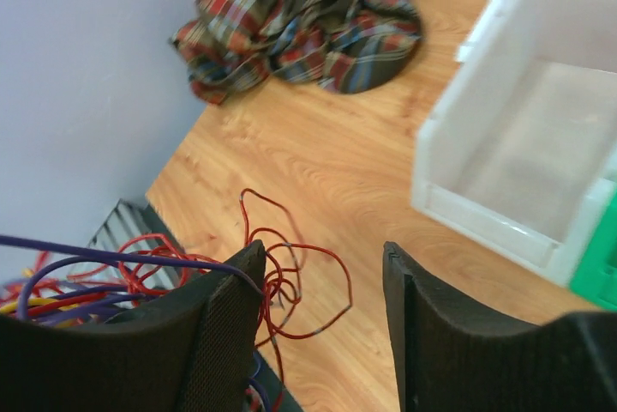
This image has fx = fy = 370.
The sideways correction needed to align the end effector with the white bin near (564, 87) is 18.7 cm to the right.
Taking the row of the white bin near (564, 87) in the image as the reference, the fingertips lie below it.
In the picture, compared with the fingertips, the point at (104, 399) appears lower.
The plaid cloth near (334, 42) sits 33.8 cm from the gripper's fingertips.
